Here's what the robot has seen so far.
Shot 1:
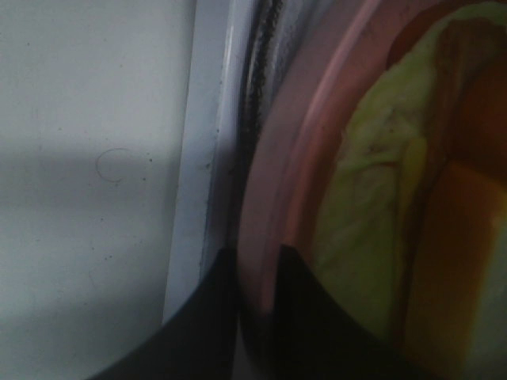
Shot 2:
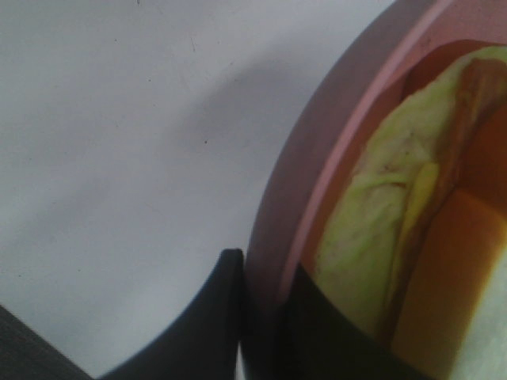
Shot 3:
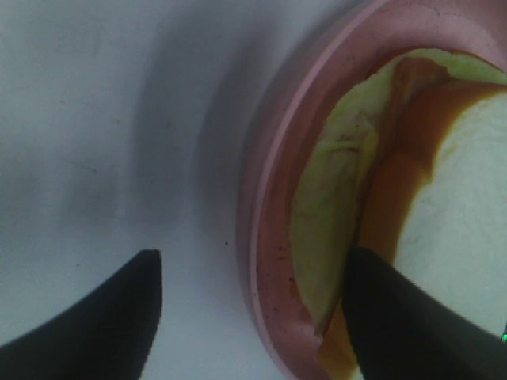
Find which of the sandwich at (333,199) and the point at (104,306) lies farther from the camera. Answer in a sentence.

That's the sandwich at (333,199).

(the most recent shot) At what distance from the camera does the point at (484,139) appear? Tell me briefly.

Close to 5.9 inches.

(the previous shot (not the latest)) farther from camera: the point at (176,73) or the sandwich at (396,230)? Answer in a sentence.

The point at (176,73) lies farther out.

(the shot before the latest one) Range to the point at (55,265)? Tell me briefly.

Approximately 9.6 inches.

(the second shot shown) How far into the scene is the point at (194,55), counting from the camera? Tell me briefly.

10.4 inches.

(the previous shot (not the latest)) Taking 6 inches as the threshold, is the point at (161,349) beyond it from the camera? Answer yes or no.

No

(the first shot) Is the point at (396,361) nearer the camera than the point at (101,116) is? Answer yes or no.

Yes

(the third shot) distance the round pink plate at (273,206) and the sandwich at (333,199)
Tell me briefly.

Around 1.0 inches.

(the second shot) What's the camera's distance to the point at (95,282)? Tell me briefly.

10.3 inches or so.

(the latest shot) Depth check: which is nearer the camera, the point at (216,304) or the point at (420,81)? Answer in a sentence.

The point at (420,81) is in front.

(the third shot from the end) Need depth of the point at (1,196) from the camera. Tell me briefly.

5.6 inches or so.

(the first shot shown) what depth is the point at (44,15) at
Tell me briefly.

5.5 inches or so.

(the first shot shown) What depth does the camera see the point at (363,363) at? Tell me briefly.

Around 2.5 inches.

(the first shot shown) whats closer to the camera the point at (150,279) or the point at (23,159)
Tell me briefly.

the point at (23,159)

